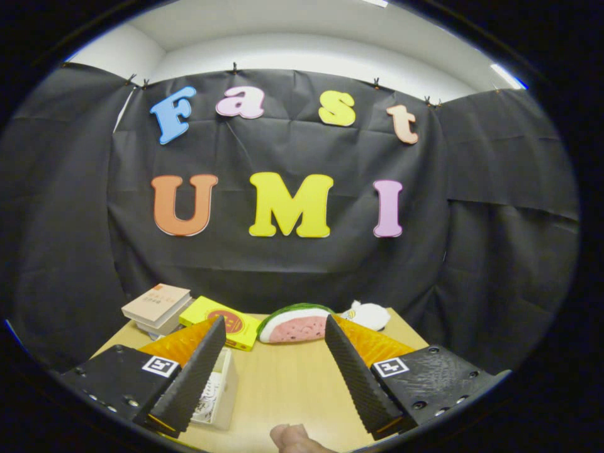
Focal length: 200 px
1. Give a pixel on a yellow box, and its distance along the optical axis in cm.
(231, 320), 60.1 cm
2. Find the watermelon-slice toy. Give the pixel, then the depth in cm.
(294, 325), 58.3 cm
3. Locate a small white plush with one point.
(368, 314)
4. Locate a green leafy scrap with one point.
No green leafy scrap visible.
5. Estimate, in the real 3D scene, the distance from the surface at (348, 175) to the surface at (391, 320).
About 76.2 cm.
